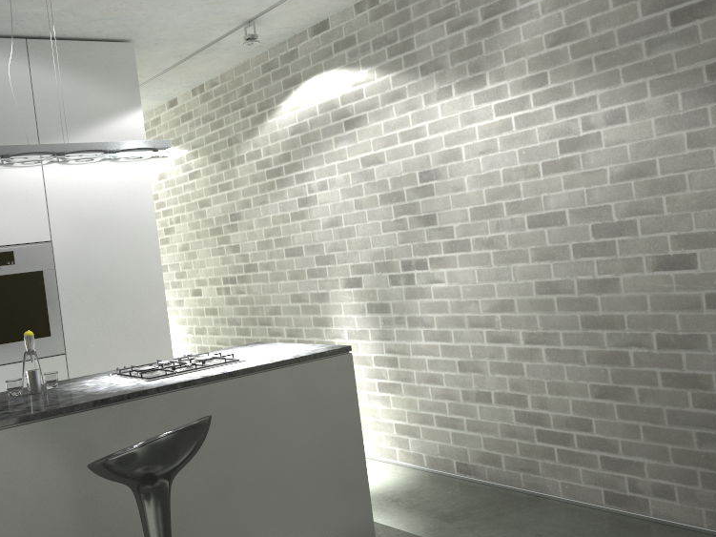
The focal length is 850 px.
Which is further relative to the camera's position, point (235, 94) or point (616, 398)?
point (235, 94)

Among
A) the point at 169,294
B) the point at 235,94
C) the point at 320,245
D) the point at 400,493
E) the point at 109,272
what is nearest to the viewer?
the point at 400,493

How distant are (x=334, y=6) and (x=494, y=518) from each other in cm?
324

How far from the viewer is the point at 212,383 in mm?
3674

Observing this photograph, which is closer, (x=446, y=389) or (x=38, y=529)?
(x=38, y=529)

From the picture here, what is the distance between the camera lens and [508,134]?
4.48 m

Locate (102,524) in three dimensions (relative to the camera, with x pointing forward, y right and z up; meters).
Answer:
(3.36, -1.01, -1.01)

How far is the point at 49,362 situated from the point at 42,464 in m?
2.01

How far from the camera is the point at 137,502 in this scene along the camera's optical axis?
298 centimetres

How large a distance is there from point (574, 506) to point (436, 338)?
1.27m

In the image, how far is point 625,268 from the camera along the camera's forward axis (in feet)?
13.1

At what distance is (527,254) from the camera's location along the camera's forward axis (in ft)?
14.7

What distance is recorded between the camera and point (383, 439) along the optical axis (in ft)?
18.7

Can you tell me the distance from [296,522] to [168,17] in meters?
3.11

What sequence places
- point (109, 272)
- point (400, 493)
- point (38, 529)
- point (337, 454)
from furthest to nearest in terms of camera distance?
point (109, 272) > point (400, 493) > point (337, 454) > point (38, 529)

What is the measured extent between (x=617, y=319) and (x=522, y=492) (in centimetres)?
121

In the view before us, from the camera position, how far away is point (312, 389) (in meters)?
3.98

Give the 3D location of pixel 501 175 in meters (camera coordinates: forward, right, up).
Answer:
(4.56, 0.77, 0.50)

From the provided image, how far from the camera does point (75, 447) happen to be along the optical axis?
331cm

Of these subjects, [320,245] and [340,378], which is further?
[320,245]

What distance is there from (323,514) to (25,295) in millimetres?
2343

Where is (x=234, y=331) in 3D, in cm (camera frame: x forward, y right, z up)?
(721, -106, -54)

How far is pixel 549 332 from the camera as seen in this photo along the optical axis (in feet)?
14.5
